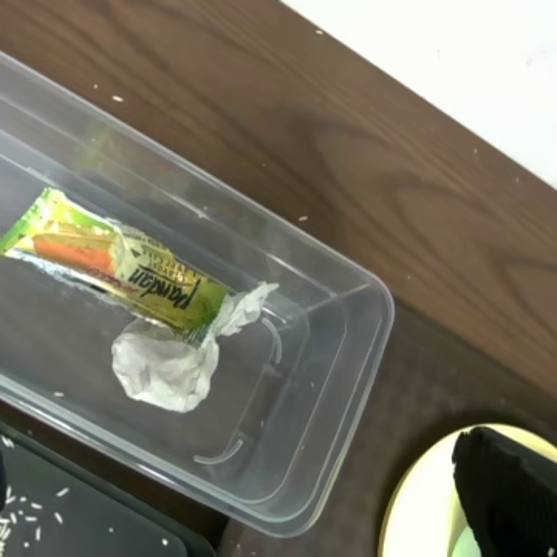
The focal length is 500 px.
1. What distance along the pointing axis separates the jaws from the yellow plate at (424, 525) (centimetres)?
Around 15.2 cm
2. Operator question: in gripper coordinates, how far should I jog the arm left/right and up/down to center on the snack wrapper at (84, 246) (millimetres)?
Left: 85 mm, down: 44 mm
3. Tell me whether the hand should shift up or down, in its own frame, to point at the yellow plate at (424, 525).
Down
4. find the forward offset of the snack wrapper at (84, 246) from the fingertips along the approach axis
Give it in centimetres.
Around 21.1 cm
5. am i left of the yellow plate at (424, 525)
Yes
